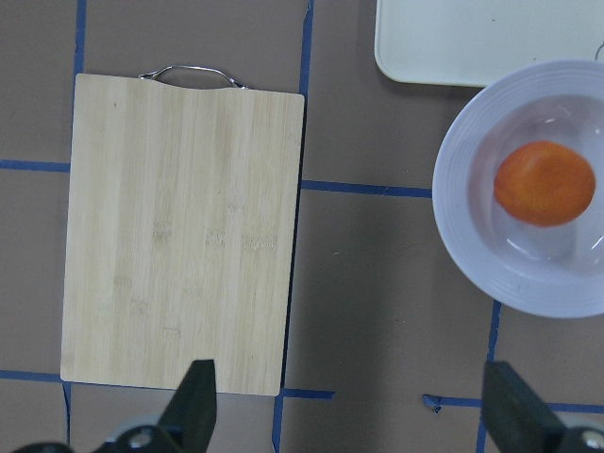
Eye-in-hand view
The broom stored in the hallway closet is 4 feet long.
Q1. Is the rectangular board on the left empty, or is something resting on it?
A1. It is empty

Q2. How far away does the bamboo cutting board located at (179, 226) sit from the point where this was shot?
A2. Around 47.7 cm

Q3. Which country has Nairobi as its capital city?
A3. Nairobi is the capital of Kenya.

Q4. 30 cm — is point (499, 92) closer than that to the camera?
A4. No

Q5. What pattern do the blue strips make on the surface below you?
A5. A grid of lines

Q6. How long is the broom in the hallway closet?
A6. 4 feet

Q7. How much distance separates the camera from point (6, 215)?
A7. Around 47.8 cm

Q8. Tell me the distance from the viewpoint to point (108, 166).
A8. Around 47.1 cm

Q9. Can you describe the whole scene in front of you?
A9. I'm looking down at a grey-brown surface marked with blue lines. A pale wooden board with a metal handle lies on the left, and a white bowl holding a round orange object is on the right. Part of a white item shows at the top, and dark gripper parts show at the bottom edge.

